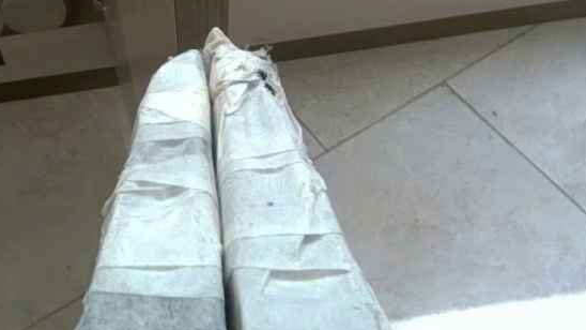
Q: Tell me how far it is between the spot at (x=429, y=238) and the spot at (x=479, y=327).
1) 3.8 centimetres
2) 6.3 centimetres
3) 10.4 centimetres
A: 3
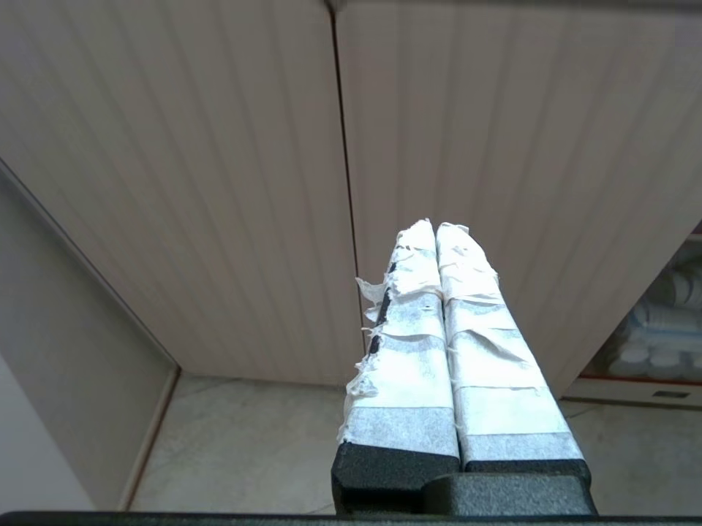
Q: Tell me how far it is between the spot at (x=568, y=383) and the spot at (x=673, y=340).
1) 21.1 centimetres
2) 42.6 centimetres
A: 1
